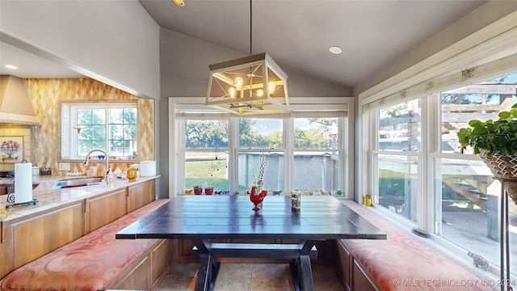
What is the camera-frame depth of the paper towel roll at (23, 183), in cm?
168.7
